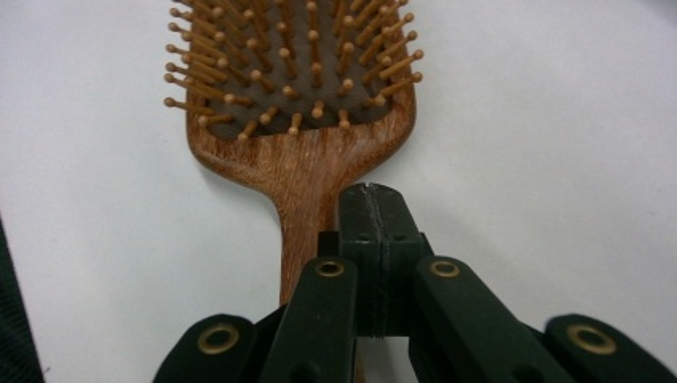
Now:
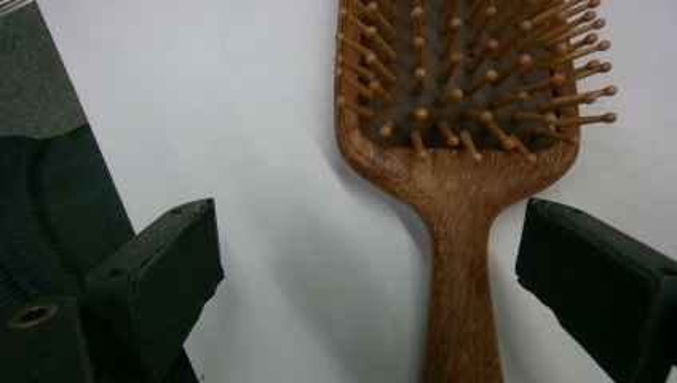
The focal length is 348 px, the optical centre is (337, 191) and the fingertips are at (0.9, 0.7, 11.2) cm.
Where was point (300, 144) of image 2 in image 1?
[169, 144]
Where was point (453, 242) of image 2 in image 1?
[294, 218]
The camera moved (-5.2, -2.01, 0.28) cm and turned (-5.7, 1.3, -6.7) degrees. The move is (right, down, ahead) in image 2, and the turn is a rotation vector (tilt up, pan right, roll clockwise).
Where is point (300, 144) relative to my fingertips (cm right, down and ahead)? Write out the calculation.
Match in image 1: (169, 144)
Lens distortion: small
Corrected for the turn = (169, 144) rotated by (5.7, -1.3, 6.7) degrees = (164, 87)
Shift in x = 164 - 300 = -136 px
Pixels from centre = 164 - 337 = -173 px
Depth = (focal length × move right - pixels from centre × move ahead) / shift = (348 × (-5.2) - (-173) × 0.28) / (-136) = (-1809.6 - (-48.44)) / (-136) = -1761.16 / (-136) = 12.9 cm
Right of the camera = (x - centre x) × depth / focal length = (300 - 337) × 12.9 / 348 = -1.4 cm
Down from the camera = (y - centre y) × depth / focal length = (144 - 191) × 12.9 / 348 = -1.7 cm
Offset = (right, down, depth) - fingertips = (-1.4, -1.7, 12.9) - (0.9, 0.7, 11.2) = (-2.3, -2.4, 1.7) cm
Between the fingers? no
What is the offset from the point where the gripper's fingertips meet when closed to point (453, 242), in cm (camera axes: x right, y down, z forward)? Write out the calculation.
Match in image 1: (294, 218)
Lens distortion: small
Corrected for the turn = (294, 218) rotated by (5.7, -1.3, 6.7) degrees = (285, 178)
Shift in x = 285 - 453 = -168 px
Pixels from centre = 285 - 337 = -52 px
Depth = (focal length × move right - pixels from centre × move ahead) / shift = (348 × (-5.2) - (-52) × 0.28) / (-168) = (-1809.6 - (-14.56)) / (-168) = -1795.04 / (-168) = 10.7 cm
Right of the camera = (x - centre x) × depth / focal length = (453 - 337) × 10.7 / 348 = 3.6 cm
Down from the camera = (y - centre y) × depth / focal length = (242 - 191) × 10.7 / 348 = 1.6 cm
Offset = (right, down, depth) - fingertips = (3.6, 1.6, 10.7) - (0.9, 0.7, 11.2) = (2.7, 0.9, -0.5) cm
Between the fingers? maybe
